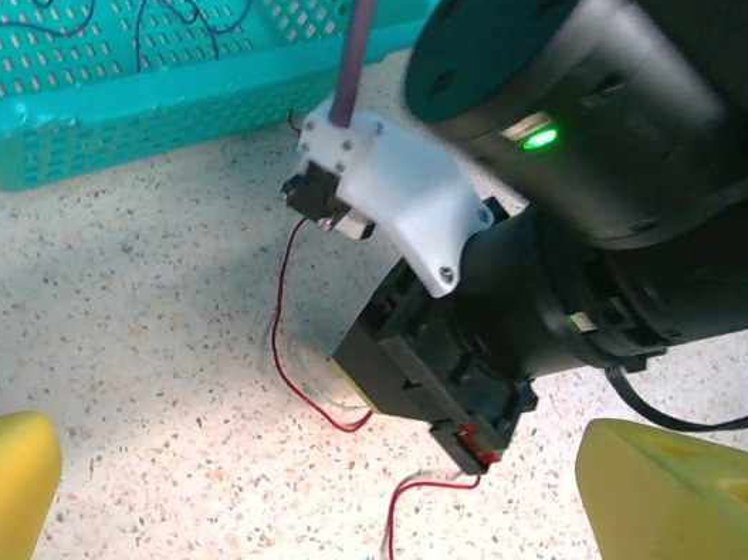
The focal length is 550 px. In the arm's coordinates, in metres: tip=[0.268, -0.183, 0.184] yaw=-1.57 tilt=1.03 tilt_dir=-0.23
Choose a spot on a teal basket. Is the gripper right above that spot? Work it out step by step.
Teal basket: pixel (33, 108)
Going straight down, the gripper lands at: (173, 507)
Gap right in the image ≈ -0.074 m
Gap up in the image ≈ 0.107 m
Image right, in the arm's axes = (cos(yaw), sin(yaw)) = (cos(-1.57), sin(-1.57)) = (0.001, -1.000)
Image up, in the arm's axes = (-sin(yaw), cos(yaw)) = (1.000, 0.001)
Move = gap right · image right + gap up · image up = -0.074 · (0.001, -1.000) + 0.107 · (1.000, 0.001) = (0.107, 0.074) m
Goal = tip + move = (0.268, -0.183) + (0.107, 0.074) = (0.375, -0.109) m
Distance to move = √(0.107² + 0.074²) = 0.130 m
Lined up (within 0.02 m)? 0.130 ≥ 0.02, so no
